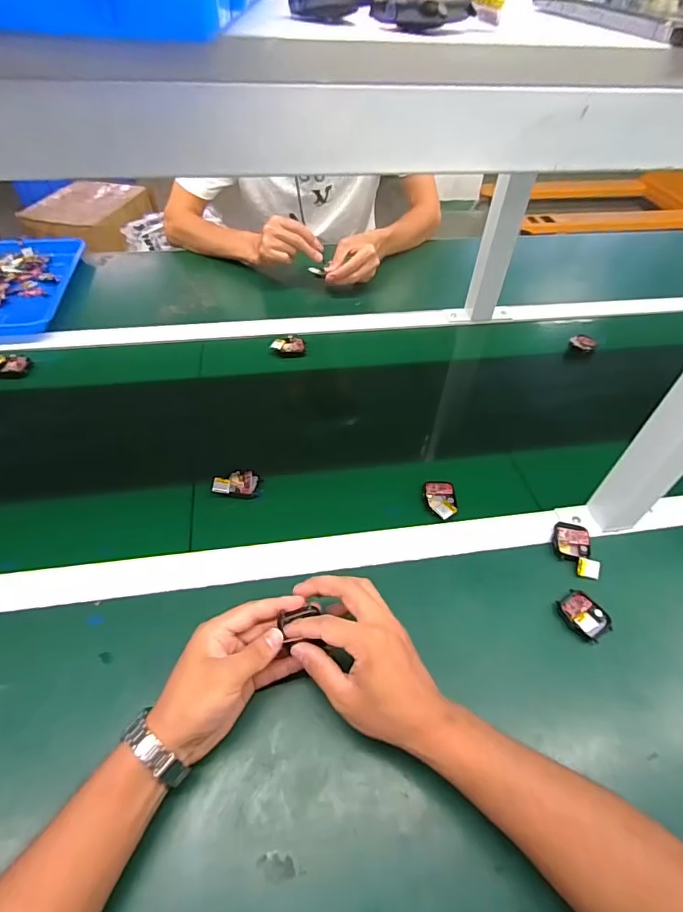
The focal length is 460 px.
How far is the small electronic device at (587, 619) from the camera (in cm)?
46.7
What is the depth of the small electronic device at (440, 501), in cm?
55.2
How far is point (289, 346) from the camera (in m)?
0.738
